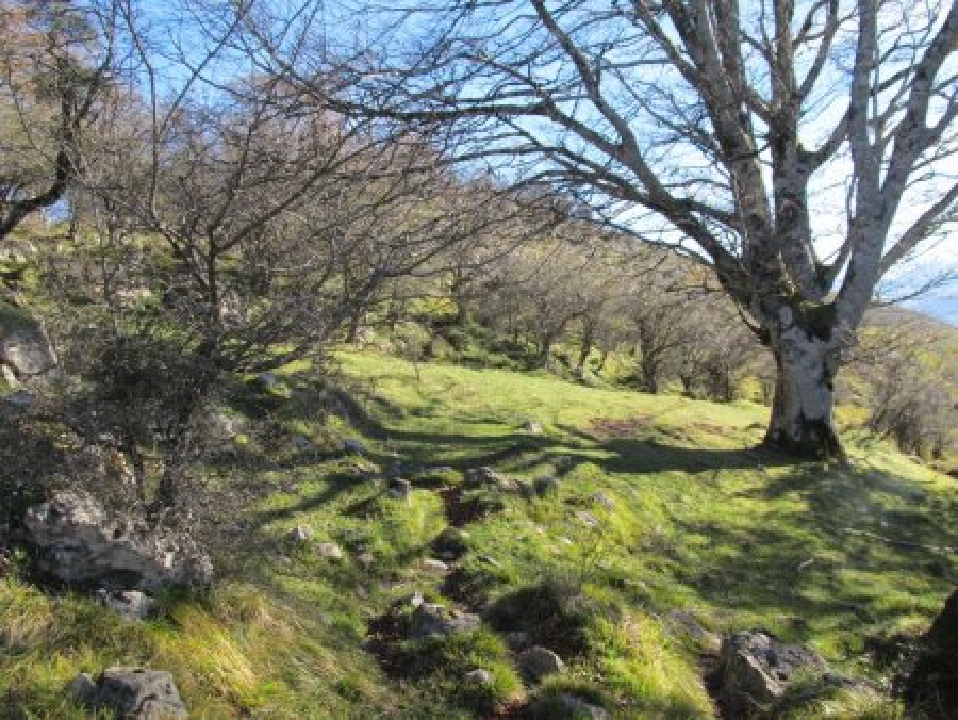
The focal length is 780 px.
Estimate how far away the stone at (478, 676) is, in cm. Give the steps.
Edge pixels: (463, 676), (493, 676)
Actual span ≈ 18.1 cm
Span in the image = 493 − 463 = 30 px
Depth = focal length × actual span / span in the image = 780 × 18.1 / 30 = 470.6 cm
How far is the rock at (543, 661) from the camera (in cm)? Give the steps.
Edge pixels: (519, 671), (559, 655)
Actual span ≈ 27.4 cm
Span in the image = √((559 − 519)² + (671 − 655)²) = 43 px
Depth = focal length × actual span / span in the image = 780 × 27.4 / 43 = 497.0 cm
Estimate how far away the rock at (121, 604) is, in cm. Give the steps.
Edge pixels: (95, 597), (154, 605)
Actual span ≈ 31.5 cm
Span in the image = √((154 − 95)² + (605 − 597)²) = 60 px
Depth = focal length × actual span / span in the image = 780 × 31.5 / 60 = 409.5 cm
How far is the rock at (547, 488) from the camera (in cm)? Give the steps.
Edge pixels: (532, 485), (559, 485)
Actual span ≈ 31.3 cm
Span in the image = 559 − 532 = 27 px
Depth = focal length × actual span / span in the image = 780 × 31.3 / 27 = 904.2 cm
